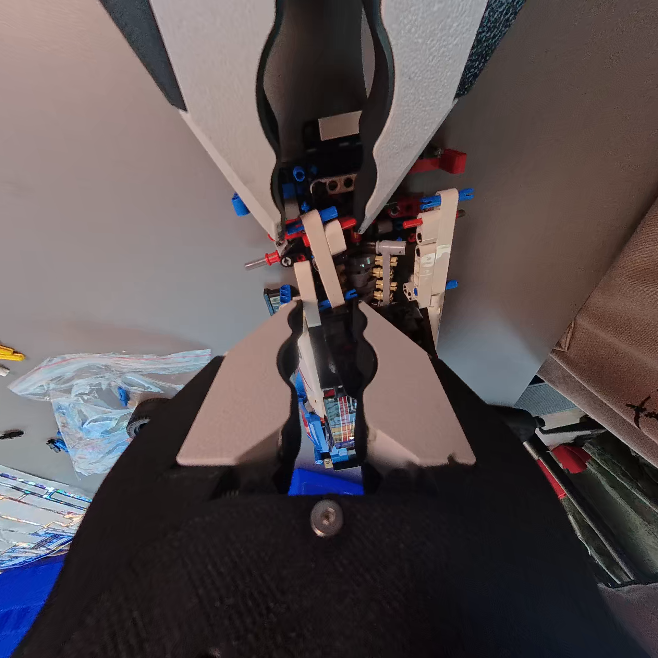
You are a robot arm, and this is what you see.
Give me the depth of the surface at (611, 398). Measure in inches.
Approximately 8.8 in.
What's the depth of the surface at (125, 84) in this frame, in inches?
About 4.8 in.
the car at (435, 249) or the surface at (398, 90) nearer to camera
That would be the surface at (398, 90).
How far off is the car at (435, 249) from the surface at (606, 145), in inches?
It's about 5.2 in.
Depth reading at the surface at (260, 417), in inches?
Somewhere near 2.9 in.
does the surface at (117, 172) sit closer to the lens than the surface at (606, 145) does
Yes.
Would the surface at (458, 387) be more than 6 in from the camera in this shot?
No.
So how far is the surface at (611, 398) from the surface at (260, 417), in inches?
My estimate is 11.4 in.
